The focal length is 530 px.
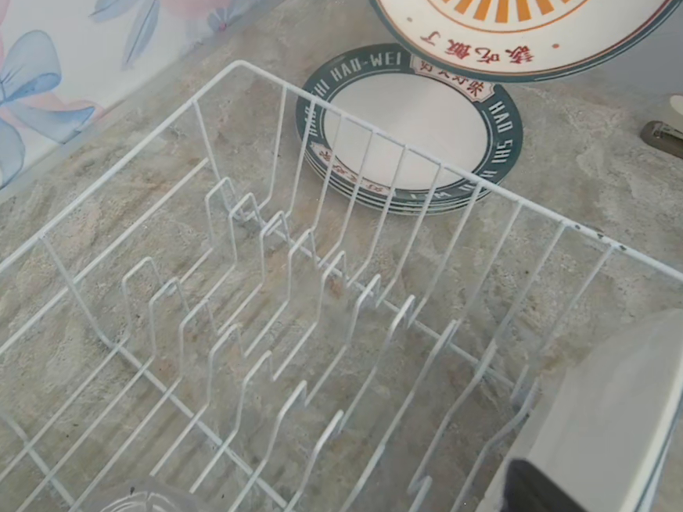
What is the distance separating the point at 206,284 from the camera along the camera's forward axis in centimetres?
42.2

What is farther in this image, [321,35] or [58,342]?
[321,35]

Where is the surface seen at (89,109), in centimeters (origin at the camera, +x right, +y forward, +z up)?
(-27.3, 51.6, 14.7)

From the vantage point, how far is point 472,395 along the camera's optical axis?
1.322 feet

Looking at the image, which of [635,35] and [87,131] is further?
[87,131]

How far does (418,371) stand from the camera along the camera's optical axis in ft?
1.335

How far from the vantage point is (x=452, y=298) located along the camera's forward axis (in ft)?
1.443

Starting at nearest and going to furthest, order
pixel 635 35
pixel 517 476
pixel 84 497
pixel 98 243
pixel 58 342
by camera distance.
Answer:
pixel 517 476 < pixel 84 497 < pixel 635 35 < pixel 58 342 < pixel 98 243

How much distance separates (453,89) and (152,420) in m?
0.393

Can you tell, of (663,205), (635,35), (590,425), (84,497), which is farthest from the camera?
(663,205)

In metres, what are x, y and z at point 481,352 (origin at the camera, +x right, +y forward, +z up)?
(0.096, 0.421, -0.063)

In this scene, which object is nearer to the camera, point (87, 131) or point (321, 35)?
point (87, 131)

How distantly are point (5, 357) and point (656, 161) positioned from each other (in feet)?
1.909

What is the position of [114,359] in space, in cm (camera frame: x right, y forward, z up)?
(-17.2, 38.3, -7.3)

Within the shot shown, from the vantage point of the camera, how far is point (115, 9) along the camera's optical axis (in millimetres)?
479

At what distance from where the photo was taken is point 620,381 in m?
0.240

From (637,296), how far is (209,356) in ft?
1.077

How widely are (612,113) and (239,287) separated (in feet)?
1.321

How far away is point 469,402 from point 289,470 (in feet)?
0.433

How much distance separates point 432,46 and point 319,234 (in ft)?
0.549

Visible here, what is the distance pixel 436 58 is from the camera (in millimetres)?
387

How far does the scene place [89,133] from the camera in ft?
1.658

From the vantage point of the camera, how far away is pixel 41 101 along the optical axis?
46.1 cm
